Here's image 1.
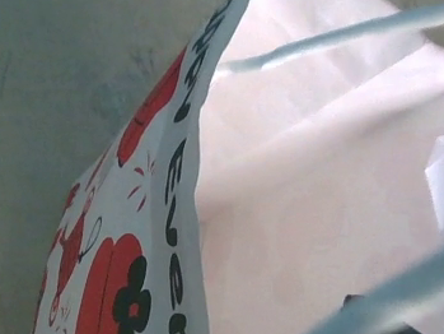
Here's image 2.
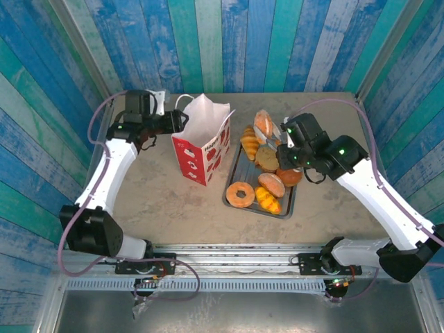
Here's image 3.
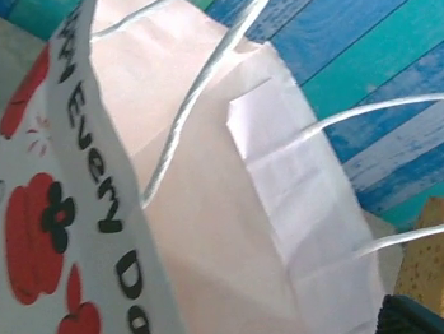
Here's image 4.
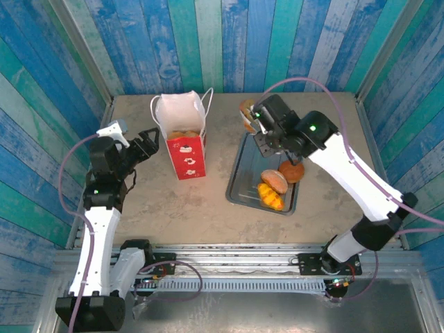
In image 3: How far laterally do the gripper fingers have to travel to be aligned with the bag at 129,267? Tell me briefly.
Just about 10 millimetres left.

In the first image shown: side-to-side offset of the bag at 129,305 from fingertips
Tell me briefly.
Best guess: 9 millimetres left.

